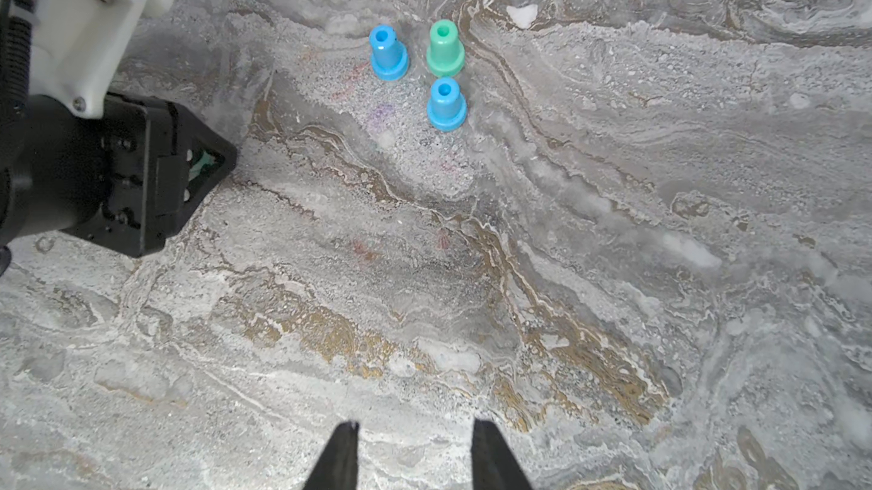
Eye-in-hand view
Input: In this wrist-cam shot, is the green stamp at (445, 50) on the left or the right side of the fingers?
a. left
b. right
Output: b. right
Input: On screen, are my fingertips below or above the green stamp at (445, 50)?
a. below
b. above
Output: a. below
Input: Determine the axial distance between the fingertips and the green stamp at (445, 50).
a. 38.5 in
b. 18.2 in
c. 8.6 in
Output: c. 8.6 in
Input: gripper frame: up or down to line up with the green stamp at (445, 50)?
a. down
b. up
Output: b. up
